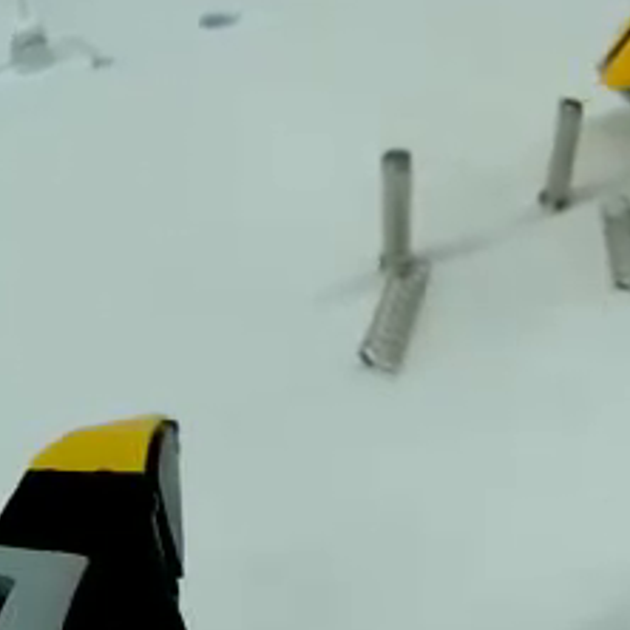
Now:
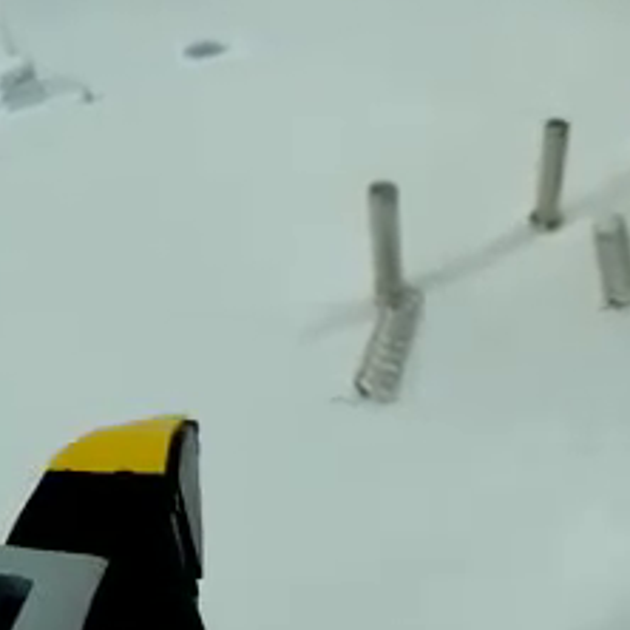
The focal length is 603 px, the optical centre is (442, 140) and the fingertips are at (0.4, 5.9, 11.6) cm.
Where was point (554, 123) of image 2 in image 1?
[568, 102]
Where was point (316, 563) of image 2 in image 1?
[319, 534]
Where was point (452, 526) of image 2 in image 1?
[457, 501]
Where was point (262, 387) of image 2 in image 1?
[267, 357]
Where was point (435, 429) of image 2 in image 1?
[442, 404]
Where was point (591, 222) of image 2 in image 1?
[600, 204]
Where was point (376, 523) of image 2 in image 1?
[380, 495]
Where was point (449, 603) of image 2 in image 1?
[454, 579]
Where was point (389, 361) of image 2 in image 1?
[395, 332]
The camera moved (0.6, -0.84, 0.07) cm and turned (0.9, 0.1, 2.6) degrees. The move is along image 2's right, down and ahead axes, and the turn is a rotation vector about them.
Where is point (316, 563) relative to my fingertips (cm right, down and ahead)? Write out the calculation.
Same point in image 1: (319, 534)
Lens distortion: too large to triangulate
Depth by eye ≈ 15.3 cm
Right of the camera ≈ -4.0 cm
Down from the camera ≈ 13.4 cm
From the fingertips = (right, down, depth) - fingertips = (-4.0, 13.4, 15.3) - (0.4, 5.9, 11.6) = (-4.4, 7.5, 3.7) cm
If I closed now, would that point be between the fingertips? no
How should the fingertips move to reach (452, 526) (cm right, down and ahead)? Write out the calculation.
Same point in image 1: (457, 501)
Lens distortion: noticeable, but triangulation still works here
Corrected for the turn = (457, 501) rotated by (-0.9, -0.1, -2.6) degrees = (473, 513)
Disparity in x = 473 - 452 = 21 px
Pixels from centre = 473 - 442 = 31 px
Depth = (focal length · move right - pixels from centre · move ahead) / disparity = (603 · 0.6 - 31 · 0.07) / 21 = (361.8 - 2.17) / 21 = 359.63 / 21 = 17.1 cm
Right of the camera ≈ 0.3 cm
Down from the camera ≈ 12.9 cm
From the fingertips = (right, down, depth) - fingertips = (0.3, 12.9, 17.1) - (0.4, 5.9, 11.6) = (-0.1, 7.0, 5.5) cm
If I closed now, would that point be between the fingertips? no
